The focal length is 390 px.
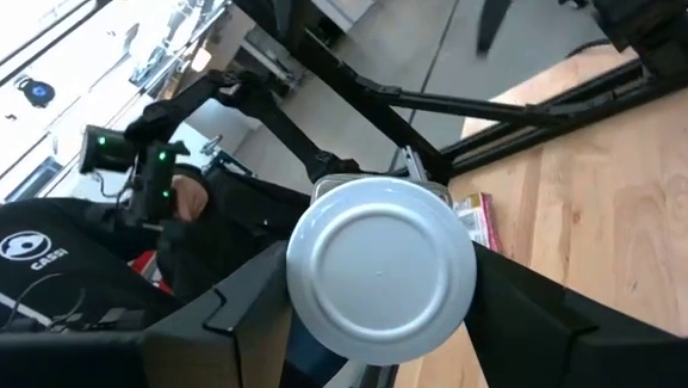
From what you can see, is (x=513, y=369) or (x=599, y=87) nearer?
(x=513, y=369)

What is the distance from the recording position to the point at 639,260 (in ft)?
1.253

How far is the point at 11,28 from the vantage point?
2.908 meters

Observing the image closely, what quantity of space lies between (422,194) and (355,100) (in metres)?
0.577

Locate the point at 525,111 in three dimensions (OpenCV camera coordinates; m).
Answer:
(0.266, -0.121, 0.566)

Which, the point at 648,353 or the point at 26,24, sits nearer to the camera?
the point at 648,353

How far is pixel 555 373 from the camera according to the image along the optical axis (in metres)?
0.064

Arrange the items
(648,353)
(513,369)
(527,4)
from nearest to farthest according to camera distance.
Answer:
(648,353)
(513,369)
(527,4)

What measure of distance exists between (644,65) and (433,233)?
0.542m

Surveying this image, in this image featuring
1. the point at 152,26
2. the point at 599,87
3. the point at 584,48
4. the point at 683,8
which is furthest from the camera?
the point at 152,26

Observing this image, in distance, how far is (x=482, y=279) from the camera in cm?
8.8

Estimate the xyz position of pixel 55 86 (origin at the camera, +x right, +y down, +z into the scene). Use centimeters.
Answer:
(-261.1, -97.1, 337.0)

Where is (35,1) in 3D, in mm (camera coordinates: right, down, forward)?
(-2493, -1549, 2994)

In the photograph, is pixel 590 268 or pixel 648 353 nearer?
pixel 648 353

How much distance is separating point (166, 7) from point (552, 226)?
4579 mm

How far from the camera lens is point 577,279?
42.0 cm

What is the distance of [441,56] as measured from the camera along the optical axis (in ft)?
11.565

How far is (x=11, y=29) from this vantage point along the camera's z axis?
114.60 inches

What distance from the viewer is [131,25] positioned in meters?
3.772

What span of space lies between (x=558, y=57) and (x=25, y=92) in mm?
4071

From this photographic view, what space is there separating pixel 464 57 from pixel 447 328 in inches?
131.99

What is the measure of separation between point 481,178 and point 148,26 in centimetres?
432.9

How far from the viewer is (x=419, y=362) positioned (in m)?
0.526
